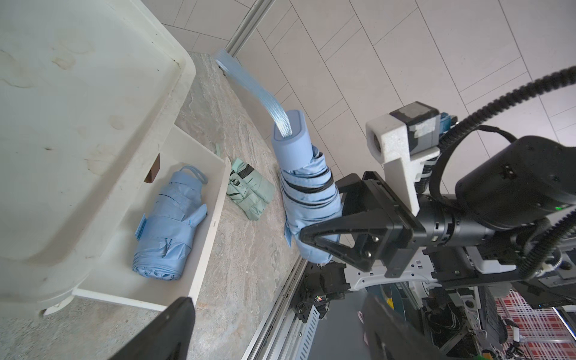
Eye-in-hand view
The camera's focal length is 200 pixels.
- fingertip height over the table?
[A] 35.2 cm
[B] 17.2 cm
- A
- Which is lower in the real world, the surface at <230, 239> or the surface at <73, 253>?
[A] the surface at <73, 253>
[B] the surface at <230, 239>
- B
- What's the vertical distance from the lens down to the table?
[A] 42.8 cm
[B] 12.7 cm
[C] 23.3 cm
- A
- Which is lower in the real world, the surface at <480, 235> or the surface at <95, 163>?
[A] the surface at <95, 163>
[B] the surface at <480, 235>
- A
